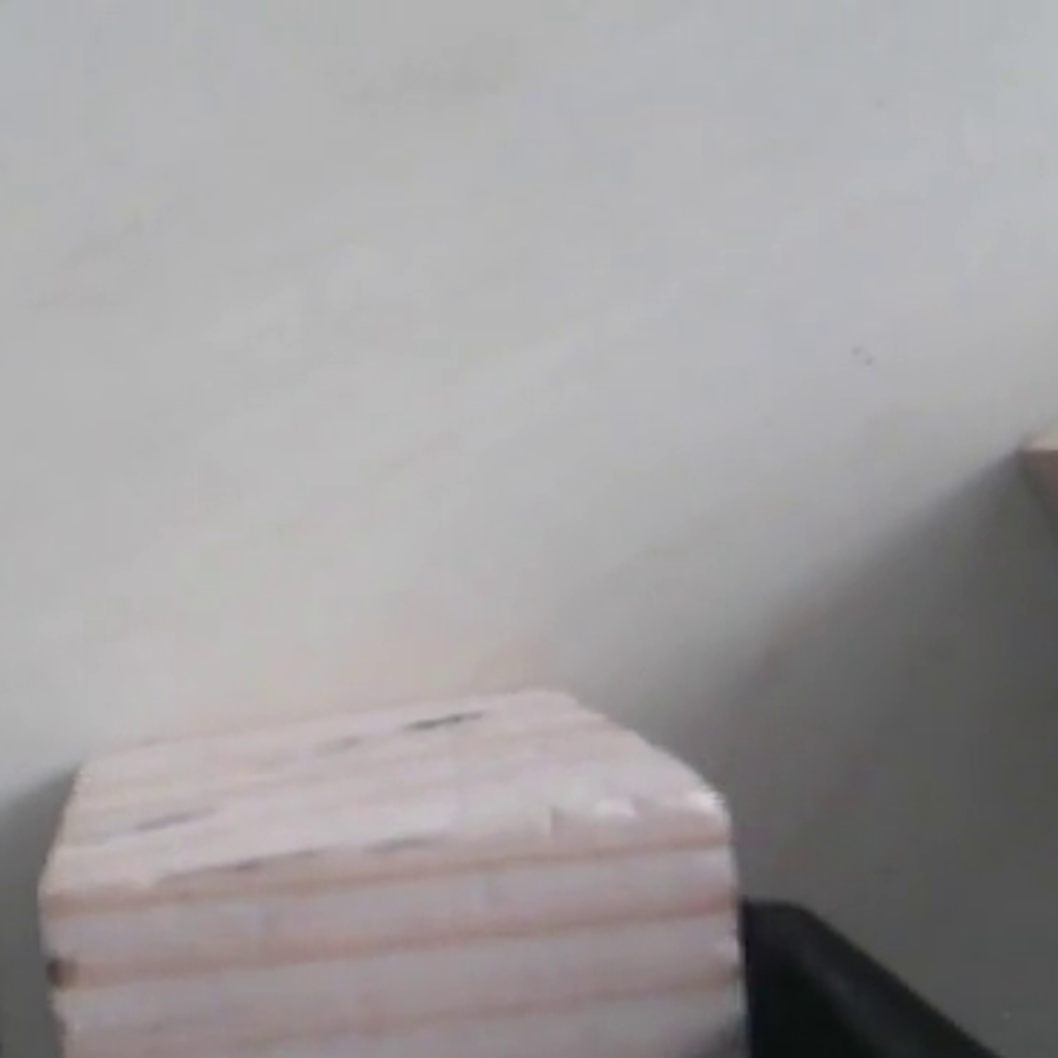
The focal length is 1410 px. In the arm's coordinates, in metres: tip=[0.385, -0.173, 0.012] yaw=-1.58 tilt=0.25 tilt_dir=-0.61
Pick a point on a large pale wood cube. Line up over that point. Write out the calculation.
Large pale wood cube: pixel (399, 967)
Going straight down, the gripper lands at: (372, 1000)
Error right in the image ≈ -0.001 m
Error up in the image ≈ 0.010 m
Image right, in the arm's axes = (cos(yaw), sin(yaw)) = (cos(-1.58), sin(-1.58)) = (-0.009, -1.000)
Image up, in the arm's axes = (-sin(yaw), cos(yaw)) = (1.000, -0.009)
Move = error right × image right + error up × image up = -0.001 × (-0.009, -1.000) + 0.010 × (1.000, -0.009) = (0.010, 0.001) m
New position = tip + move = (0.385, -0.173) + (0.010, 0.001) = (0.395, -0.172) m
Distance to move = √(0.010² + 0.001²) = 0.010 m
Lined up before moving (within 0.02 m)? 0.010 < 0.02, so yes
